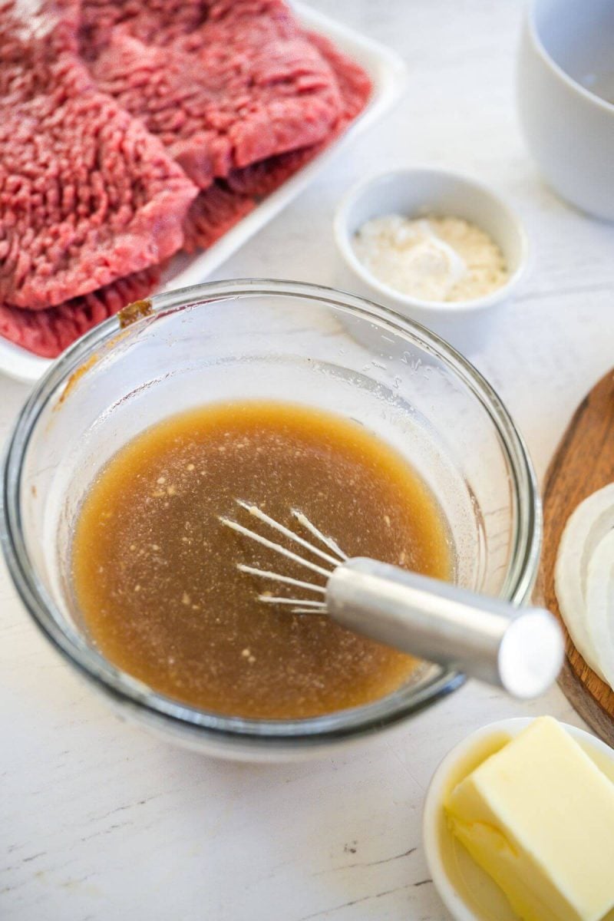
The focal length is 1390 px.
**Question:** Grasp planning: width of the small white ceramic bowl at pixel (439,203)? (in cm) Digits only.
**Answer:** 7.9

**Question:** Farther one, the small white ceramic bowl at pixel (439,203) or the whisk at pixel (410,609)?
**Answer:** small white ceramic bowl

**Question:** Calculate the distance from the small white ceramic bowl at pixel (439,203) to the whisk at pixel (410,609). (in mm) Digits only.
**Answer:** 250

